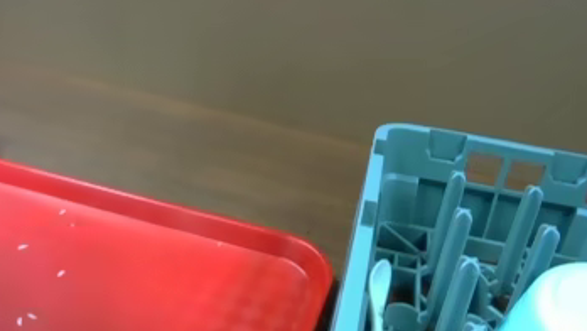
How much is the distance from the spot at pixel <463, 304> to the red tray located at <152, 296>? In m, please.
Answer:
About 0.201 m, straight-line.
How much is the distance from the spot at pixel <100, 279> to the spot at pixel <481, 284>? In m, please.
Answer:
About 0.262 m, straight-line.
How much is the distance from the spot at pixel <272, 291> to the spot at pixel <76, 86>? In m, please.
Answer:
About 0.455 m, straight-line.
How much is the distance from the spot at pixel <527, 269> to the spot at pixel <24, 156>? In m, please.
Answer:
About 0.451 m, straight-line.
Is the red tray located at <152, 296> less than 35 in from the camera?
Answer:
yes
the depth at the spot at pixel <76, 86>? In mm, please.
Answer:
It's 706 mm away.
